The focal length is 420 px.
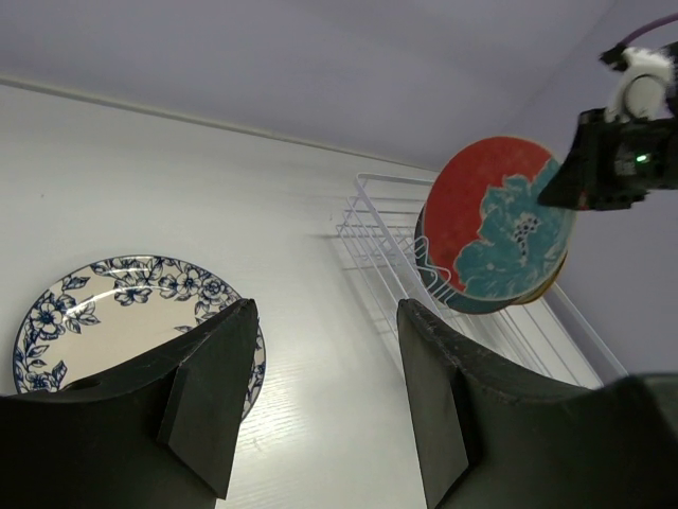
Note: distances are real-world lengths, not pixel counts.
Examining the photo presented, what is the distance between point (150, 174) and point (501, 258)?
0.468 metres

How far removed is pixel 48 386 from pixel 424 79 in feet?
2.476

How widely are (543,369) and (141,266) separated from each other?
2.007ft

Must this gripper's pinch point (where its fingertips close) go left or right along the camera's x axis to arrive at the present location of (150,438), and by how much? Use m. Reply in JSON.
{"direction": "left", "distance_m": 0.026}

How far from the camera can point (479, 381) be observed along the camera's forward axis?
0.073 metres

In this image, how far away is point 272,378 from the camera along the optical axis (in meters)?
0.441

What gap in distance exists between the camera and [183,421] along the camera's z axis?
8.2 cm

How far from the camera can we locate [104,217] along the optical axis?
463 mm

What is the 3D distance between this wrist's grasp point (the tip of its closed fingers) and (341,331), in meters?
0.389

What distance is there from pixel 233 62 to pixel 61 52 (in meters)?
0.226

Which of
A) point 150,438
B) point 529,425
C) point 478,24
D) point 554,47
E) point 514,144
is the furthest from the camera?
point 554,47

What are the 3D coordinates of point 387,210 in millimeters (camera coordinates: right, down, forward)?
(84, -93, 775)

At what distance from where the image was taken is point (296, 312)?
514mm

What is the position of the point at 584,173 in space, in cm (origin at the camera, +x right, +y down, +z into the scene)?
(23.9, -8.6, 40.4)

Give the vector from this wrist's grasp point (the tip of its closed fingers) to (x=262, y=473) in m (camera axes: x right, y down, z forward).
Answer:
(-0.067, 0.177, 0.225)

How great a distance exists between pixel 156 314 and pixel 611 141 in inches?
18.62

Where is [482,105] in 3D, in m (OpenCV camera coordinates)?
(0.306, -0.337, 0.898)

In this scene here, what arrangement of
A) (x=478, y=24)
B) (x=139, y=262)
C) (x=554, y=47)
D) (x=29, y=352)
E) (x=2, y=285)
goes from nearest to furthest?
(x=29, y=352) < (x=2, y=285) < (x=139, y=262) < (x=478, y=24) < (x=554, y=47)

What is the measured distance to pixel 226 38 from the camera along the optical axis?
0.605m

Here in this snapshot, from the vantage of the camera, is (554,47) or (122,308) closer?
(122,308)

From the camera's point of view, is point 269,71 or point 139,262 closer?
point 139,262

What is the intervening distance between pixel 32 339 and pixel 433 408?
0.373 metres

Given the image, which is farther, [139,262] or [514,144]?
[514,144]

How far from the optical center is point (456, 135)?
3.105 feet

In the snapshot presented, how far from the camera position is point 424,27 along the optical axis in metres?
0.704

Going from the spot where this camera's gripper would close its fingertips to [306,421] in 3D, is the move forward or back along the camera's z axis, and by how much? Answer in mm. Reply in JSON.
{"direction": "forward", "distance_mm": 280}

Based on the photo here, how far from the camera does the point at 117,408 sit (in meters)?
0.059
